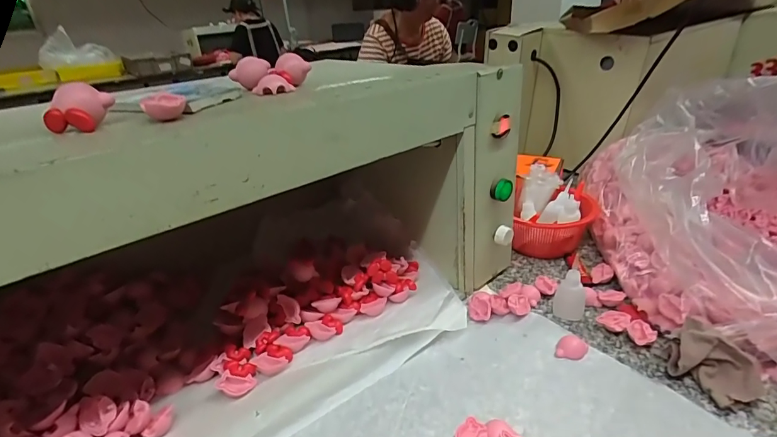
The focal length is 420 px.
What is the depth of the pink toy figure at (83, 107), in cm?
28.0
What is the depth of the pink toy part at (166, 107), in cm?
29.6
